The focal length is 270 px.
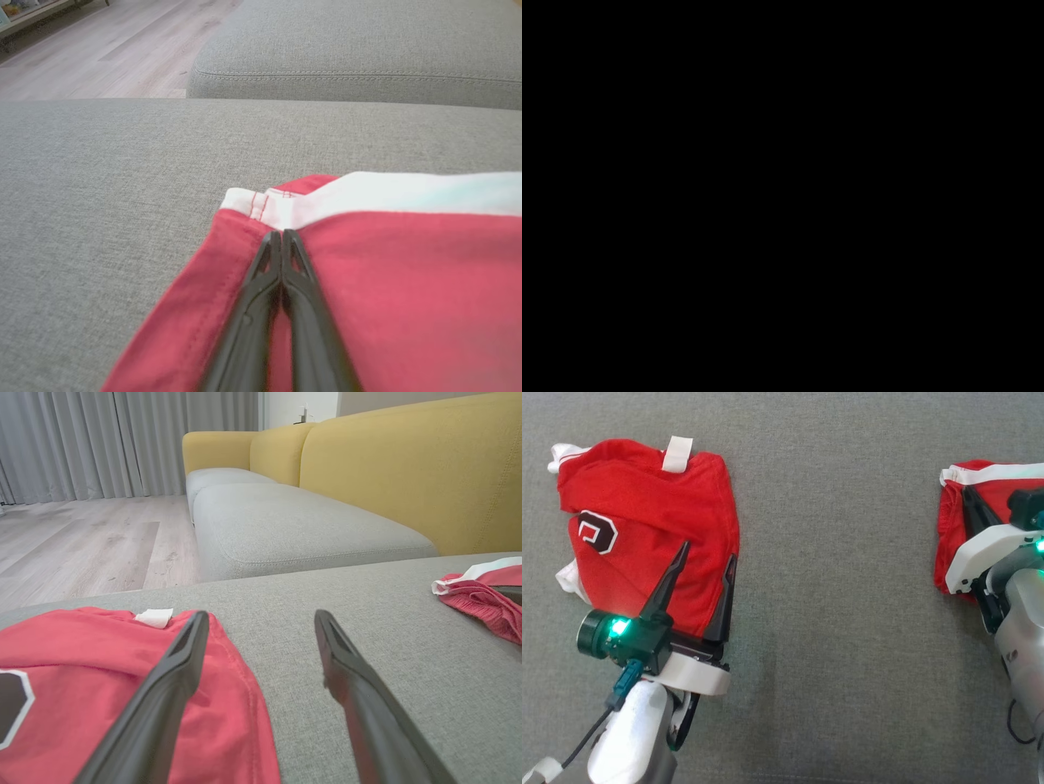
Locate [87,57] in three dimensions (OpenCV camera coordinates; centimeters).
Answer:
(-93.0, -74.0, 152.8)

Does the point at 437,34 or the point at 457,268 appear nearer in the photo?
the point at 457,268

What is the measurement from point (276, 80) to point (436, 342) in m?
0.34

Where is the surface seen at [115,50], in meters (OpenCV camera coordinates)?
(-0.794, -0.791, 1.554)

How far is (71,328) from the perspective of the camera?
10.3 cm

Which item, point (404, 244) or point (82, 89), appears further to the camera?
point (82, 89)

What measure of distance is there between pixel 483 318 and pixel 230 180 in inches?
4.95

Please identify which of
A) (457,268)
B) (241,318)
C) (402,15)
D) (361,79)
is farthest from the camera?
(402,15)

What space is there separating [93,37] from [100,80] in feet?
2.48

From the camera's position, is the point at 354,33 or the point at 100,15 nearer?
the point at 354,33

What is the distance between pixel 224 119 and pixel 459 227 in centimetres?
16.9

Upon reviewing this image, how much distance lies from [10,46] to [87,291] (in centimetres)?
270.7

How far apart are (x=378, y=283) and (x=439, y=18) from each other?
0.43 m

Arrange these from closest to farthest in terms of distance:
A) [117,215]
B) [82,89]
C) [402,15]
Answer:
1. [117,215]
2. [402,15]
3. [82,89]

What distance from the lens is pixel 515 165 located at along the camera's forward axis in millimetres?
138

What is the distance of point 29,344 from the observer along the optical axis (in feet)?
0.33

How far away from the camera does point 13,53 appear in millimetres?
1823

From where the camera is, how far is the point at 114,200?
15.2 cm

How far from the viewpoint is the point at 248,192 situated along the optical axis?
5.22 inches

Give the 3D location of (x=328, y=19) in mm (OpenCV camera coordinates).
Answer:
(95, -248, 390)

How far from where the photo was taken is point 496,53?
0.31m

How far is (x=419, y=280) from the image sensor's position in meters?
0.09

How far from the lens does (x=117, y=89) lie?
1.20 meters
